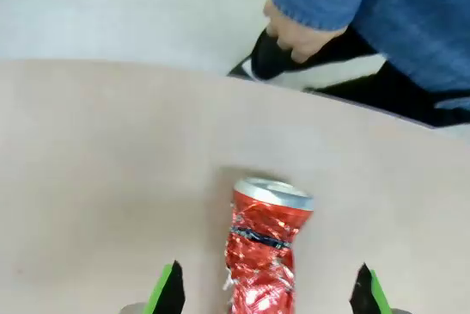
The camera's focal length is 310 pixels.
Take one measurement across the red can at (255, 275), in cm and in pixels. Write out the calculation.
Real size ≈ 4.0 cm
Edge pixels: (229, 272), (294, 281)
Size in pixels = √((294 − 229)² + (281 − 272)²) = 66 px
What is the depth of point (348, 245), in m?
0.240
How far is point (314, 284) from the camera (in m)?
0.240
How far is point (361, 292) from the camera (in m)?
0.129
